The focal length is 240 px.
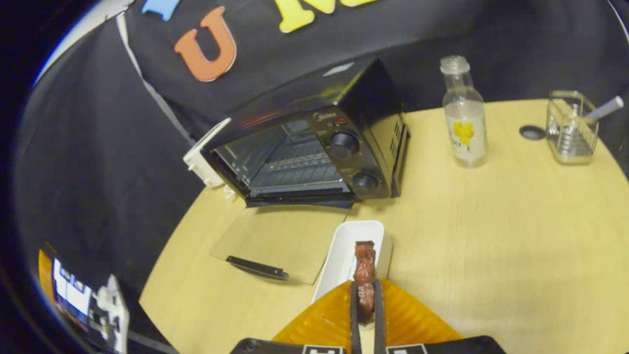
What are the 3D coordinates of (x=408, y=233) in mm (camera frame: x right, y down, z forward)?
(124, 86, 287)

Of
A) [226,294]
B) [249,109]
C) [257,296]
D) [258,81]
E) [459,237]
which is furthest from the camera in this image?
[258,81]

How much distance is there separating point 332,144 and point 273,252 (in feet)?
0.797

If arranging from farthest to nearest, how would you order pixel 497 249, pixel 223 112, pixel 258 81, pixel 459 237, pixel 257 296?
1. pixel 223 112
2. pixel 258 81
3. pixel 257 296
4. pixel 459 237
5. pixel 497 249

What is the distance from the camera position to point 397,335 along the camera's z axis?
0.071 m

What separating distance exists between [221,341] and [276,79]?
0.779m

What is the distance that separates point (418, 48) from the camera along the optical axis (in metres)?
0.467

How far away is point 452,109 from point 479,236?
0.199 meters

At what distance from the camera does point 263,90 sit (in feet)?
2.436

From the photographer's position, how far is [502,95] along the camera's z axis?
43.9 cm

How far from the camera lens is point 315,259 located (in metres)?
0.333

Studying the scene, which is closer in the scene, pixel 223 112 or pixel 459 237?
pixel 459 237

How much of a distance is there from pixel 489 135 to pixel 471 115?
0.135 meters

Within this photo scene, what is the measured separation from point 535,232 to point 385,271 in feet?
0.650

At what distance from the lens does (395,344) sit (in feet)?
0.217

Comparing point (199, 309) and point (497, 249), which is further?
point (199, 309)

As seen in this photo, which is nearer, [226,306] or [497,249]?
[497,249]

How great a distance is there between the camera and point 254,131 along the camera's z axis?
0.338 m

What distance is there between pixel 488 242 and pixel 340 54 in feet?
1.997

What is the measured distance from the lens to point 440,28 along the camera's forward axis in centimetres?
40.2

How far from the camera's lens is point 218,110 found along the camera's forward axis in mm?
865

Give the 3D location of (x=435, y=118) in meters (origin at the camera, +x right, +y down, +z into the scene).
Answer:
(0.263, -0.152, 0.459)

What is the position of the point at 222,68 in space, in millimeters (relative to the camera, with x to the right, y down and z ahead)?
(-352, -441, 721)
